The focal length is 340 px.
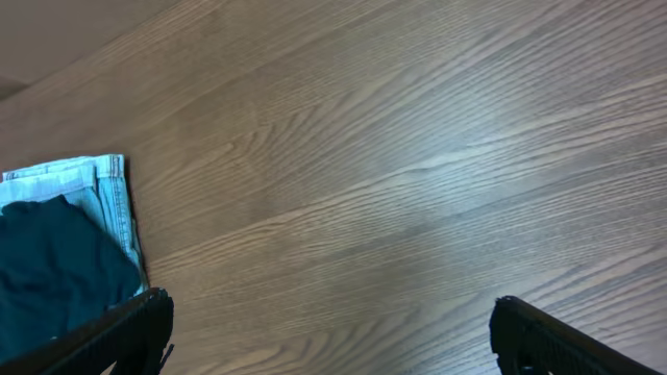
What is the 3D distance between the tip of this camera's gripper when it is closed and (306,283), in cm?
35.3

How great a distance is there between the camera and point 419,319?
0.40 metres

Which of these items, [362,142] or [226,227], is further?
[226,227]

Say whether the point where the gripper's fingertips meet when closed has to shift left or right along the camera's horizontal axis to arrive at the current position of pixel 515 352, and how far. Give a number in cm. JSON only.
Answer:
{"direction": "right", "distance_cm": 4.6}

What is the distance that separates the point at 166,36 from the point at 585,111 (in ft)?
1.93

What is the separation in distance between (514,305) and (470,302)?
333mm

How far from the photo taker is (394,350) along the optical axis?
40.0 cm

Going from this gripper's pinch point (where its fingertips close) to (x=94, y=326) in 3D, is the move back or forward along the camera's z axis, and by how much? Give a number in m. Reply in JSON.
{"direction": "back", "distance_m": 0.027}

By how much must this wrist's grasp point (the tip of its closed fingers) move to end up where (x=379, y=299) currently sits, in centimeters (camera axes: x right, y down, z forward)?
(5.5, 10.1, 31.4)

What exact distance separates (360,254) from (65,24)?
55.9 centimetres

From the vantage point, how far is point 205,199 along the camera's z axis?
48.6 centimetres

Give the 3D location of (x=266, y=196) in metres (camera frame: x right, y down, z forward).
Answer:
(-0.093, 0.011, 0.461)

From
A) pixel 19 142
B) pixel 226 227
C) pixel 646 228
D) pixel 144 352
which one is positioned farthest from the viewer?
pixel 19 142

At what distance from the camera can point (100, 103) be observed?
0.56 meters

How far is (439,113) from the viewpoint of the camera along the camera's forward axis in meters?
0.41

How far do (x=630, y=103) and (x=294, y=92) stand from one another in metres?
0.39

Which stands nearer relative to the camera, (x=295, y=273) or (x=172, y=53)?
(x=295, y=273)

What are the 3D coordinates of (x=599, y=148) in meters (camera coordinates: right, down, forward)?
(0.288, -0.043, 0.364)

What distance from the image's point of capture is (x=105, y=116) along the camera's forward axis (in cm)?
55.0

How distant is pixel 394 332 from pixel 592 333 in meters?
0.21

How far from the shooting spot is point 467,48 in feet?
1.35

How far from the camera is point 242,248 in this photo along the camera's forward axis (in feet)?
1.52

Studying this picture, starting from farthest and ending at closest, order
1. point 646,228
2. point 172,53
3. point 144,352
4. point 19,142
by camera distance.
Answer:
point 19,142 > point 172,53 > point 646,228 > point 144,352

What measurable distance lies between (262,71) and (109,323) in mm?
459

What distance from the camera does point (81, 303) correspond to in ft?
1.48

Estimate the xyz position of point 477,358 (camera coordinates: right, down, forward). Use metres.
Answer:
(0.160, 0.191, 0.376)
